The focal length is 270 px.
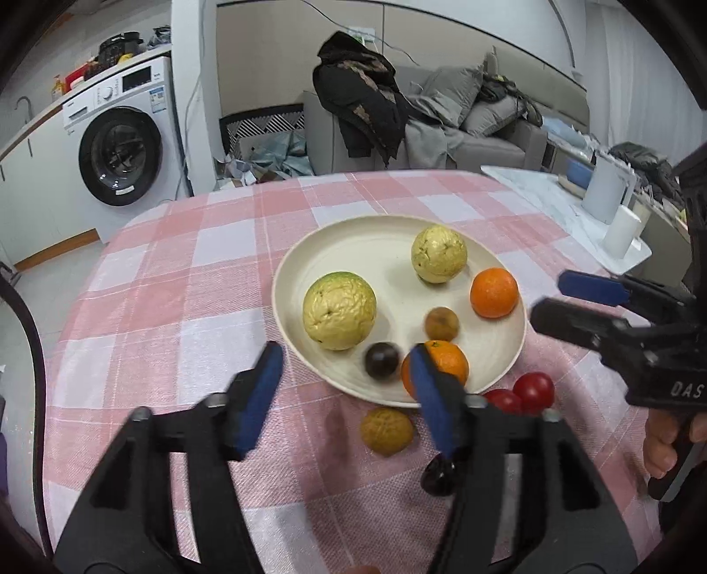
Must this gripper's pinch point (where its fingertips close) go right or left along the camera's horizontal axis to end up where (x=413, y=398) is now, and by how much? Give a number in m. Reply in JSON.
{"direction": "right", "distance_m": 0.040}

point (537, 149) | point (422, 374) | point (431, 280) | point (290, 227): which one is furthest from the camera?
point (537, 149)

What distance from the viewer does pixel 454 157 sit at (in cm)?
112.7

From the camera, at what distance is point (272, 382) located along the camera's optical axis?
9.8 cm

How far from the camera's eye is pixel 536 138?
3.908 ft

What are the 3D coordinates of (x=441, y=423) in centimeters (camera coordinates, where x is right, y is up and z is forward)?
(3.1, -4.8, 7.6)

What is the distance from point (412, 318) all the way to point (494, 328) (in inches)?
2.71

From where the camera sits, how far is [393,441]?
0.117 meters

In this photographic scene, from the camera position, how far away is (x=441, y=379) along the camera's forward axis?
9.2cm

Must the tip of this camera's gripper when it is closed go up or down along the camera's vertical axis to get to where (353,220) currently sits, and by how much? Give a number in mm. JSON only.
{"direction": "up", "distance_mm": 90}

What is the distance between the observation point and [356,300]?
0.159 meters

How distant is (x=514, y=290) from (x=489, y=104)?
5.215 feet

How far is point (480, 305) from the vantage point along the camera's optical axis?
192mm

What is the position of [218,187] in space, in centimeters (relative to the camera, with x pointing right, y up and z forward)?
(-59.4, 41.3, 111.8)

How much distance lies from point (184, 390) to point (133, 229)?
0.991 feet

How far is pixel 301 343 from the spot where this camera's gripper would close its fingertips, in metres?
0.054

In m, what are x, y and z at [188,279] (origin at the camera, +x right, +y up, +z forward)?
(-0.155, -0.003, 0.235)

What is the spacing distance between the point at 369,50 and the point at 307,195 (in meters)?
1.064

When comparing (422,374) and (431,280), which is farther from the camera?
(431,280)

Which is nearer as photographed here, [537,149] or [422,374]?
[422,374]

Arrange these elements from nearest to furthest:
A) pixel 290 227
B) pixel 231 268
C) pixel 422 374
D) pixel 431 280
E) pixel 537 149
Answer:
pixel 422 374 < pixel 431 280 < pixel 231 268 < pixel 290 227 < pixel 537 149

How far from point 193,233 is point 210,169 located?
3.305ft

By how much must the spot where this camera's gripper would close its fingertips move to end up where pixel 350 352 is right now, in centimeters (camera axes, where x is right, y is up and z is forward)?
(0.3, -1.7, 4.9)

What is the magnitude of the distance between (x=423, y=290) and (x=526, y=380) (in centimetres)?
11.6

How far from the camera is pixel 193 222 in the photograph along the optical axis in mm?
318

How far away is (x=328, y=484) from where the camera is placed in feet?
0.384

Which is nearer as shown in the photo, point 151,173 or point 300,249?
point 300,249
